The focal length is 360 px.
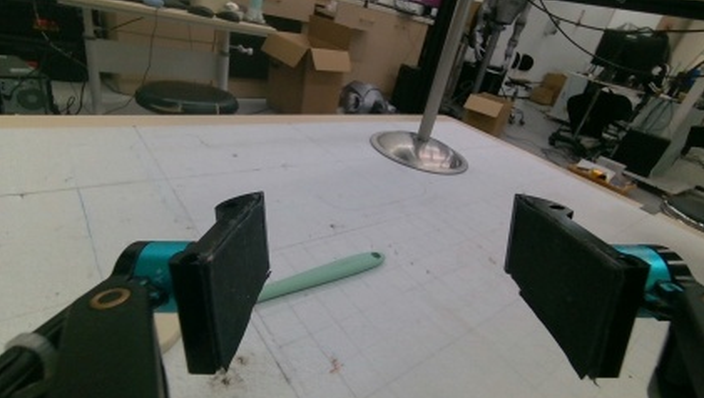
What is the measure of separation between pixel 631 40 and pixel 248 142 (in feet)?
14.365

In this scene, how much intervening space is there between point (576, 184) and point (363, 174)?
1.236ft

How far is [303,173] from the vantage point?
0.399 meters

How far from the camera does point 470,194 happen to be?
0.446 meters

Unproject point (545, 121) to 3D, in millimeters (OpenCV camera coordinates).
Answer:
(2434, -977, 4525)

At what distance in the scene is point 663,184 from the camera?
294.3cm

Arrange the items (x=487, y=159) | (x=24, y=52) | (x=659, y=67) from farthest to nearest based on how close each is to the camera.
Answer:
(x=659, y=67)
(x=24, y=52)
(x=487, y=159)

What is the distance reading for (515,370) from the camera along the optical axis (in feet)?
0.728

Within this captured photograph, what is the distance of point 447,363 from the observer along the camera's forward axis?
0.706 feet

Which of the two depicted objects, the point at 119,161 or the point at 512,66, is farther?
the point at 512,66

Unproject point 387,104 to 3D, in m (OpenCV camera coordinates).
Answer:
(0.271, -0.729, 2.802)

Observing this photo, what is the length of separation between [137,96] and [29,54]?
64.05 inches

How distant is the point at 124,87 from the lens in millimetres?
1964

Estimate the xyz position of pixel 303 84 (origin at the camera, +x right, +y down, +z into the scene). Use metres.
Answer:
(-0.309, -0.731, 2.314)

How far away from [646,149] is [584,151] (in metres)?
0.442

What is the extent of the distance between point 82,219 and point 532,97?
5.729 meters

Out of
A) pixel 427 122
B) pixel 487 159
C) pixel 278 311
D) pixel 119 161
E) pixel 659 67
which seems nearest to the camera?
pixel 278 311

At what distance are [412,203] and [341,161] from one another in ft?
0.360

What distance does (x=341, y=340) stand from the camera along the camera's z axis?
0.702ft

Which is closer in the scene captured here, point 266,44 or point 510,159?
point 510,159

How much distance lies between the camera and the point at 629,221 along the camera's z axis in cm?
48.6

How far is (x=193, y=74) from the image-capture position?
6.361 feet

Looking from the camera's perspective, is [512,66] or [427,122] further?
[512,66]
